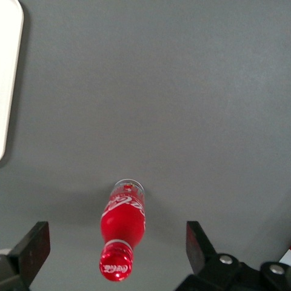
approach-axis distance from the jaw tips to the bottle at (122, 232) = 7.2 cm
